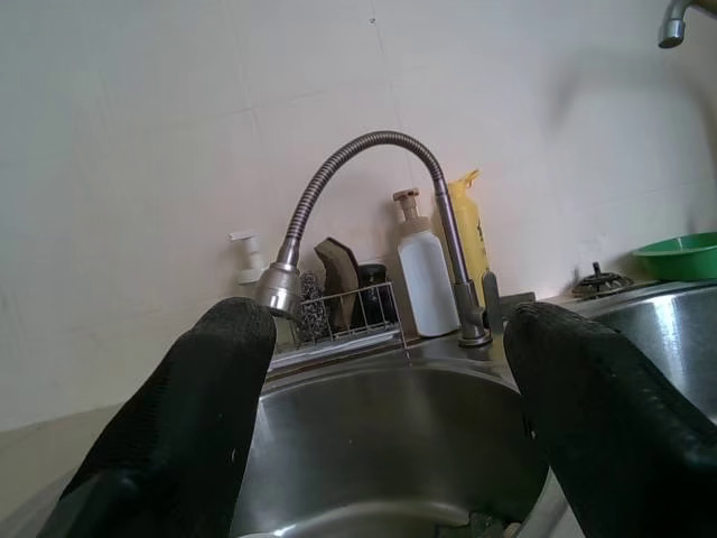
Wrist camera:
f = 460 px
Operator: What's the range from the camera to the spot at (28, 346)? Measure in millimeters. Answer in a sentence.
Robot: The spot at (28, 346) lies at roughly 606 millimeters from the camera.
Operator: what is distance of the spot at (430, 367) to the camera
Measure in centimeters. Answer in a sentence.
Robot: The estimated depth of the spot at (430, 367) from the camera is 50.2 centimeters.
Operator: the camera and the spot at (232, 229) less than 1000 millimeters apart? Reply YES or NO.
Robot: YES.
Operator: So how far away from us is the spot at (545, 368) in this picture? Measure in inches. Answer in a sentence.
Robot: Seen from the camera, the spot at (545, 368) lies at a depth of 3.3 inches.
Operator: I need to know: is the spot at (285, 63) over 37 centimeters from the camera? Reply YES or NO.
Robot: YES.
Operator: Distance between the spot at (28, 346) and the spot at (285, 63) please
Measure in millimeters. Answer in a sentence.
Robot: The spot at (28, 346) and the spot at (285, 63) are 515 millimeters apart.
